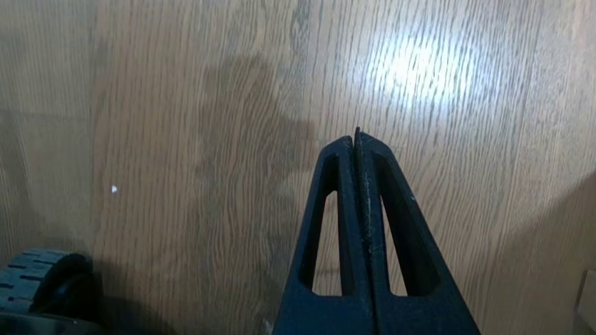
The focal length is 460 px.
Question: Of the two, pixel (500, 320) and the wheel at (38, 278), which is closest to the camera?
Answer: That's the wheel at (38, 278).

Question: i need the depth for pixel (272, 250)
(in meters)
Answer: Roughly 0.575 meters from the viewpoint.

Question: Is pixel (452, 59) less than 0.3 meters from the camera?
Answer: No

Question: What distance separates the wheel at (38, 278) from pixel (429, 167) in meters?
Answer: About 0.449 meters, straight-line.

